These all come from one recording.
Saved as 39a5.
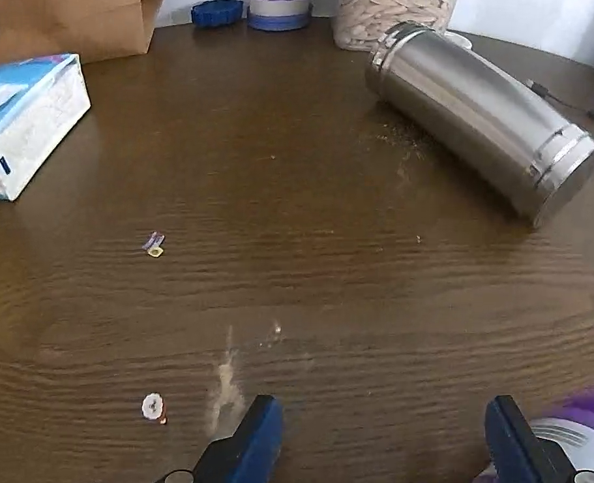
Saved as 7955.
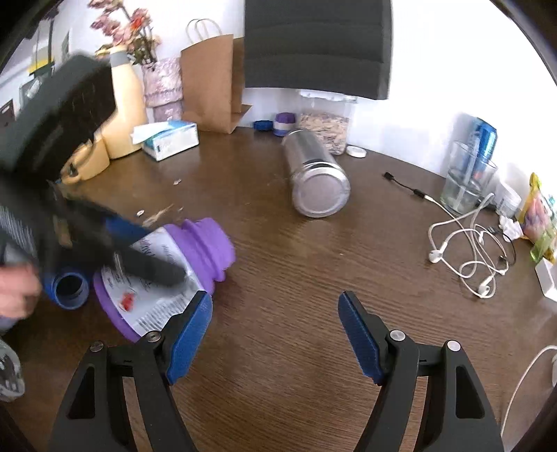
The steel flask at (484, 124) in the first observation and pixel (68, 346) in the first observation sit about 23.5 cm from each other.
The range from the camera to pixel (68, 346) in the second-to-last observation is 16.3 cm.
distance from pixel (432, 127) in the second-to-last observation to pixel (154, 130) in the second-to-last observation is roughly 18.0 cm
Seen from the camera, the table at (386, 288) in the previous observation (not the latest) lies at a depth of 18.0 cm.
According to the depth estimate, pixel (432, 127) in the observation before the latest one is 22.8 cm from the camera.
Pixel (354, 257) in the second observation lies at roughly 19.8 cm from the camera.
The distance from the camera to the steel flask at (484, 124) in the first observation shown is 19.3 cm.
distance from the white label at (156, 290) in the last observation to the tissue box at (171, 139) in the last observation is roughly 36.2 cm
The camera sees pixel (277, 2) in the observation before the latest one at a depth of 33.3 cm.
